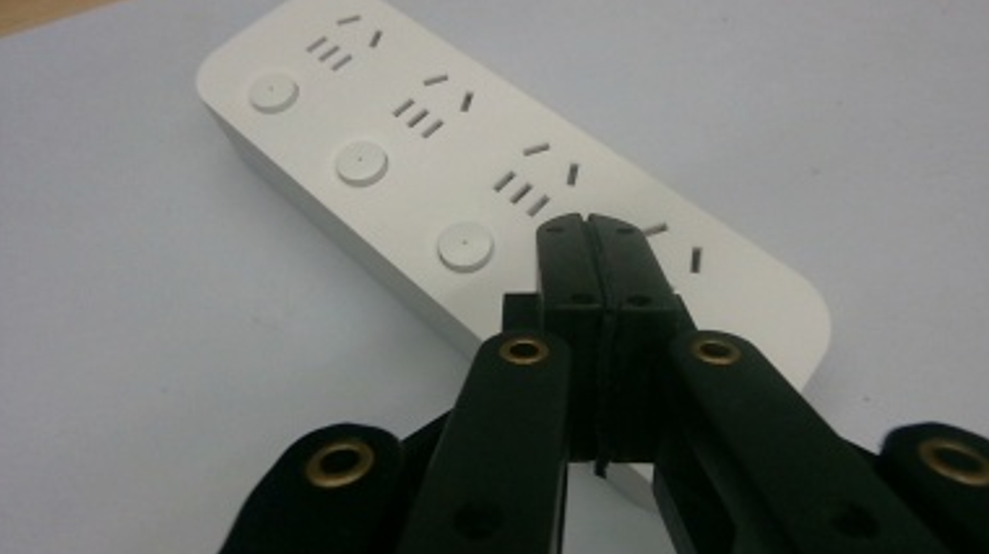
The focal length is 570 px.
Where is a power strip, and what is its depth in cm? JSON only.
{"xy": [428, 162], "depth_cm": 17.0}
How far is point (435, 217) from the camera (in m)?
0.16
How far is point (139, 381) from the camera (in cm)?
17.4
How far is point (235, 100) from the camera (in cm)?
18.2
